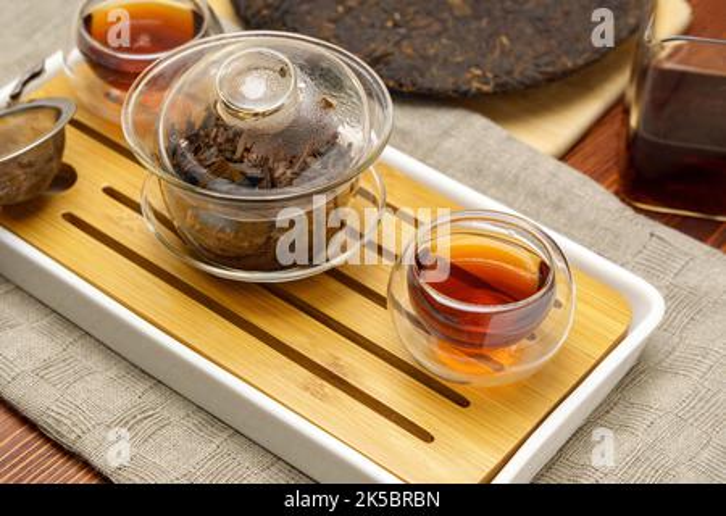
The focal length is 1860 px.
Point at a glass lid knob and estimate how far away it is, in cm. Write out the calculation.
Location: (255, 84)
Endpoints: (216, 92), (296, 74)
Size in pixels = √((296 − 216)² + (92 − 74)²) = 82 px
True size ≈ 3.0 cm
Depth = focal length × true size ÷ size in pixels = 1860 × 3.0 ÷ 82 = 68.0 cm
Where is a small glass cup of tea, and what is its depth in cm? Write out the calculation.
Location: (481, 297)
Endpoints: (389, 287), (573, 308)
Size in pixels = √((573 − 389)² + (308 − 287)²) = 185 px
True size ≈ 6.9 cm
Depth = focal length × true size ÷ size in pixels = 1860 × 6.9 ÷ 185 = 69.4 cm
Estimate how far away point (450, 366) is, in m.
0.70
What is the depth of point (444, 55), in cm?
85.3
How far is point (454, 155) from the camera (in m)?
0.84
